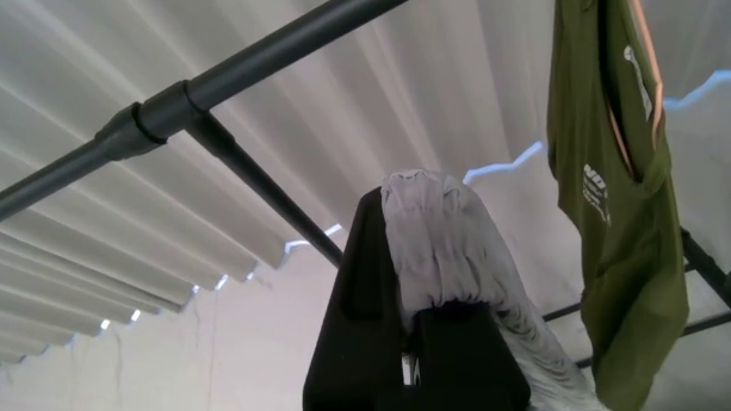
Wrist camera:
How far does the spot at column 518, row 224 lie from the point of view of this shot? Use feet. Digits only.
4.5
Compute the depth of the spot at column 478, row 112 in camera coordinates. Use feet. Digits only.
4.1
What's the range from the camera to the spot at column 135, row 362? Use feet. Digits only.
5.7
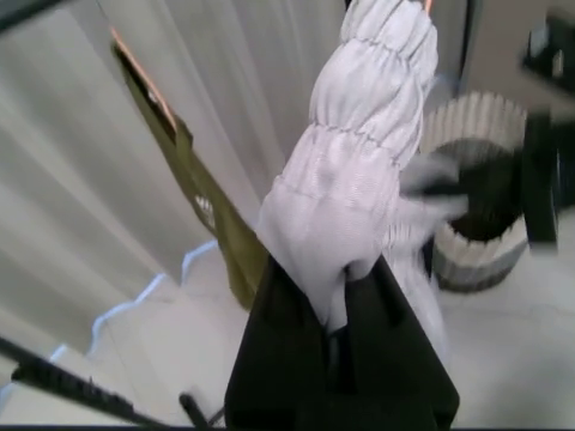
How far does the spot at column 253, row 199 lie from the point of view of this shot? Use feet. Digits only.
5.1
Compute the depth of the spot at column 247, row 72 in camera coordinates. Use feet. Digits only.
4.1
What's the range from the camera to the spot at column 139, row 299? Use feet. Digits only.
5.1
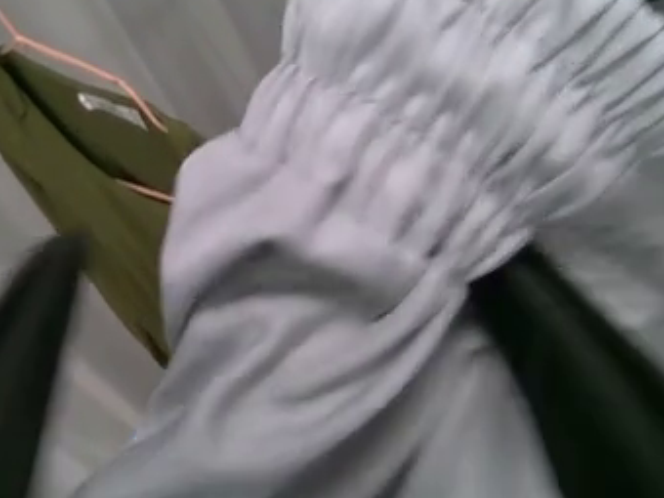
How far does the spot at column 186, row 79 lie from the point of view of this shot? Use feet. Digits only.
3.9
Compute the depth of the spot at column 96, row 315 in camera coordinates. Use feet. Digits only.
4.1
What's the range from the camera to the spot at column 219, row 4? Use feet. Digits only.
3.8
